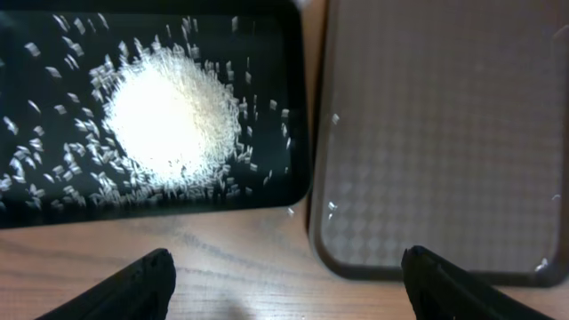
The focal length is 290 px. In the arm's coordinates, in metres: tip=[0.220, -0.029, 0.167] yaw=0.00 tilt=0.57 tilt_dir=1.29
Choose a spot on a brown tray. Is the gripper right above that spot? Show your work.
Brown tray: pixel (443, 177)
Going straight down, the gripper lands at: (252, 212)
Gap right in the picture ≈ 0.197 m
Gap up in the picture ≈ 0.034 m
Picture right, in the arm's axes = (cos(yaw), sin(yaw)) = (cos(0.00), sin(0.00)) = (1.000, 0.000)
Picture up, in the arm's axes = (-sin(yaw), cos(yaw)) = (0.000, 1.000)
Move = gap right × picture right + gap up × picture up = 0.197 × (1.000, 0.000) + 0.034 × (0.000, 1.000) = (0.197, 0.034) m
New position = tip + move = (0.220, -0.029) + (0.197, 0.034) = (0.417, 0.005) m
Length of the move = √(0.197² + 0.034²) = 0.200 m
Lined up (within 0.02 m)? 0.200 ≥ 0.02, so no
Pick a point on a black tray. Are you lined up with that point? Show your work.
Black tray: pixel (269, 18)
Going straight down, the gripper lands at: (252, 212)
Gap right in the picture ≈ 0.013 m
Gap up in the picture ≈ 0.184 m
Picture right, in the arm's axes = (cos(yaw), sin(yaw)) = (cos(0.00), sin(0.00)) = (1.000, 0.000)
Picture up, in the arm's axes = (-sin(yaw), cos(yaw)) = (0.000, 1.000)
Move = gap right × picture right + gap up × picture up = 0.013 × (1.000, 0.000) + 0.184 × (0.000, 1.000) = (0.013, 0.184) m
New position = tip + move = (0.220, -0.029) + (0.013, 0.184) = (0.233, 0.155) m
Length of the move = √(0.013² + 0.184²) = 0.184 m
Lined up (within 0.02 m)? 0.184 ≥ 0.02, so no
